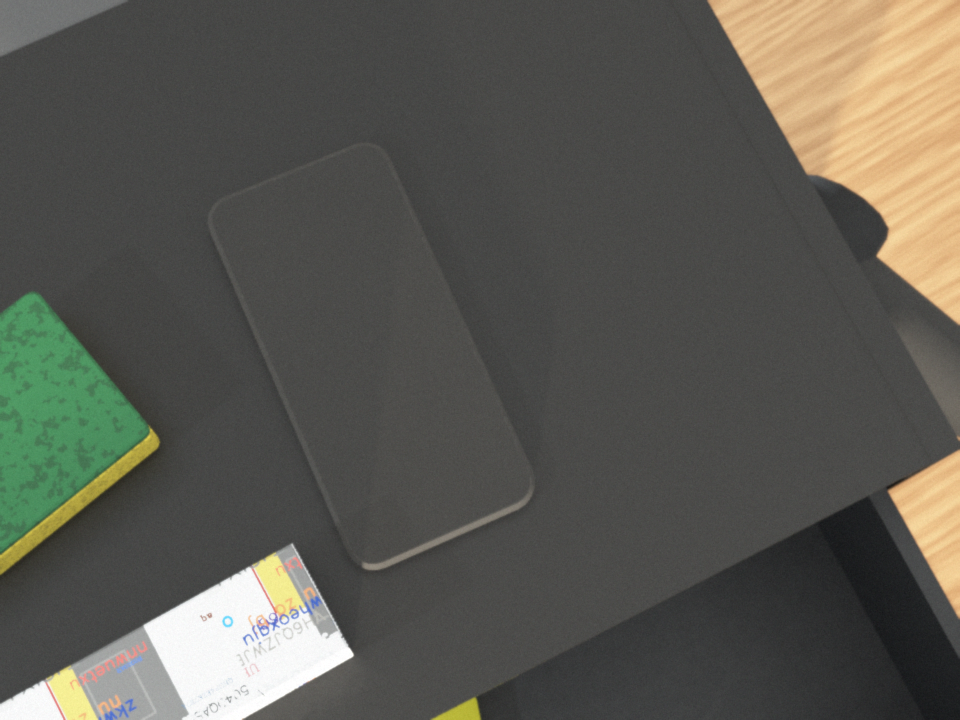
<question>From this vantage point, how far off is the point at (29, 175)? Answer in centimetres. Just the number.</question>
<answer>66.5</answer>
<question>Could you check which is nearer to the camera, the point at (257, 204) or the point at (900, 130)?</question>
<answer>point at (257, 204)</answer>
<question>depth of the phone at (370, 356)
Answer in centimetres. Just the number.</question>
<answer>64.5</answer>
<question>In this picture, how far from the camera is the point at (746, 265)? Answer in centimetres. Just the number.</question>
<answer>66.7</answer>
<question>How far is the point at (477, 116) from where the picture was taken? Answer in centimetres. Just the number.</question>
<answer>67.8</answer>
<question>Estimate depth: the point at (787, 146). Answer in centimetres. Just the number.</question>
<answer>67.9</answer>
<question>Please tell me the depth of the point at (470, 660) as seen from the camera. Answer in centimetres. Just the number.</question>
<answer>62.8</answer>
